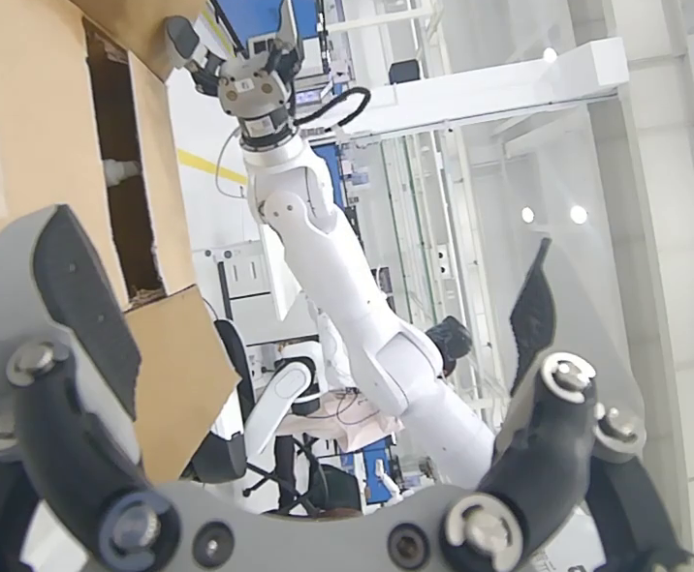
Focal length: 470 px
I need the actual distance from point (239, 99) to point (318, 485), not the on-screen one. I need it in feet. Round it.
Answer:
9 feet
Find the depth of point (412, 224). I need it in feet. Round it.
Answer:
25 feet
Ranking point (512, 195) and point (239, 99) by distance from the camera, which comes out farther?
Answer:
point (512, 195)
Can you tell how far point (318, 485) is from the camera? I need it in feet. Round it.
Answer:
9 feet
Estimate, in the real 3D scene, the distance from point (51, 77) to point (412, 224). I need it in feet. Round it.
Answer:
24 feet
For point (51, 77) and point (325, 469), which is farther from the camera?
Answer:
point (325, 469)
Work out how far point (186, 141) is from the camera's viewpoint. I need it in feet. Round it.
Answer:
10 feet
